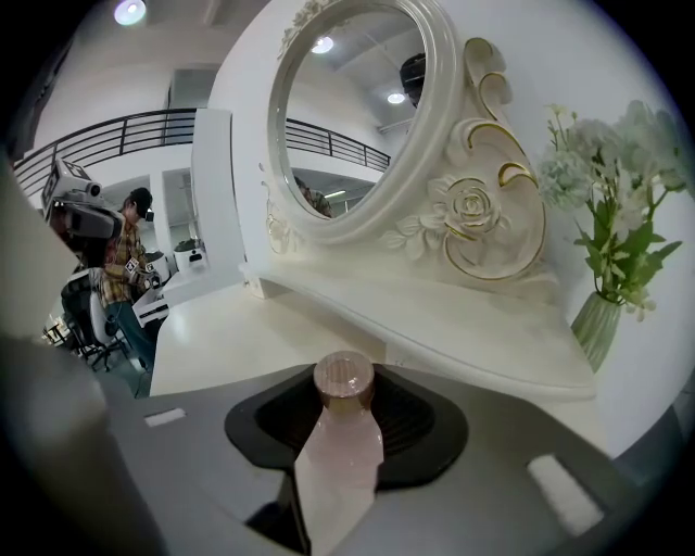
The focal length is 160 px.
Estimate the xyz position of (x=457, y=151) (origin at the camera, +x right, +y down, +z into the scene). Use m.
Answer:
(0.128, -0.151, 0.140)

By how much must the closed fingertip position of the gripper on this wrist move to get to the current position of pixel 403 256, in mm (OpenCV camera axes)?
(91, -90, 134)

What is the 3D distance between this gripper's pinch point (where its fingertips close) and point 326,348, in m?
0.162

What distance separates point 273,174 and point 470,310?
56.2cm

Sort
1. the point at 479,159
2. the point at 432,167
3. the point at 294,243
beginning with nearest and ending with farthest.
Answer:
the point at 479,159 → the point at 432,167 → the point at 294,243

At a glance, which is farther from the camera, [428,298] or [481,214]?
[428,298]

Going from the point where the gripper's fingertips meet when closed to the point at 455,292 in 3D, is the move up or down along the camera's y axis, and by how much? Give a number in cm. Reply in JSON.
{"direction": "up", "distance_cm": 3.8}

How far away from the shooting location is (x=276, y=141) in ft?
1.261

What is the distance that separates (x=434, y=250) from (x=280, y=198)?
0.432 m

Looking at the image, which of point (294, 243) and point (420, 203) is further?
point (294, 243)

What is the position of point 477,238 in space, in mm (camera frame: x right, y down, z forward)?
(148, -49, 156)

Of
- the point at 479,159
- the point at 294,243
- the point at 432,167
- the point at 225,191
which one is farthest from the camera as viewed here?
the point at 225,191

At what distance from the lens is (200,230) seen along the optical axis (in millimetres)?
790

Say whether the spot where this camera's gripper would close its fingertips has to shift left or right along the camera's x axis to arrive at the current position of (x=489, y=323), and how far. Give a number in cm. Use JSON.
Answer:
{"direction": "right", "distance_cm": 15.7}

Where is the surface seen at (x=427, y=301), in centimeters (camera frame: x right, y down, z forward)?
(10.0, 2.6, 19.5)

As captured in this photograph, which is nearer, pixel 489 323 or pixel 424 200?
pixel 489 323

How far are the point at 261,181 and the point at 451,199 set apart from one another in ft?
1.923

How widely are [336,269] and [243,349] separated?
0.244 metres

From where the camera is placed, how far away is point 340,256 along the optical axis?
338 mm

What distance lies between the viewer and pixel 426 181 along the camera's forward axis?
0.586ft

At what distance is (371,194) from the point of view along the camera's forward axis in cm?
23.0

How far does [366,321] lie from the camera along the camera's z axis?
0.600 feet

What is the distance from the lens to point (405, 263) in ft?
0.791

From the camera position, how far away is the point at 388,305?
0.205 metres

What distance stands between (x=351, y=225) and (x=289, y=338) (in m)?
0.236

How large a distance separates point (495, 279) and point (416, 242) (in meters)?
0.113

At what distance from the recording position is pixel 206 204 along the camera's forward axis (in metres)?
0.779
